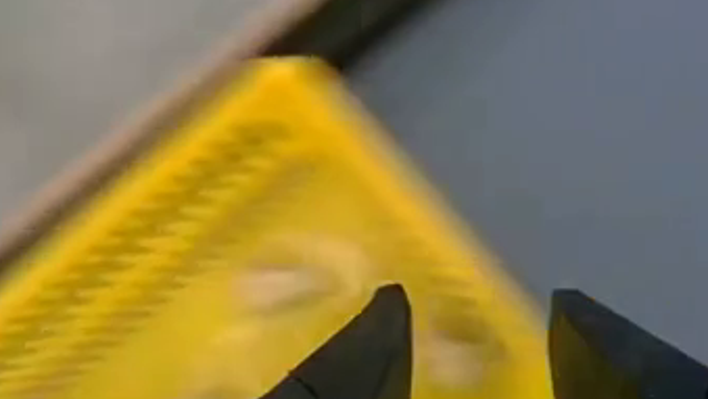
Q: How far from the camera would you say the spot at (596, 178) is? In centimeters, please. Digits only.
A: 20.0
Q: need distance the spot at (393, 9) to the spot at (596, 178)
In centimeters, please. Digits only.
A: 8.2
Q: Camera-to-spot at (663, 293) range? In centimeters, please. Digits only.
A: 19.0
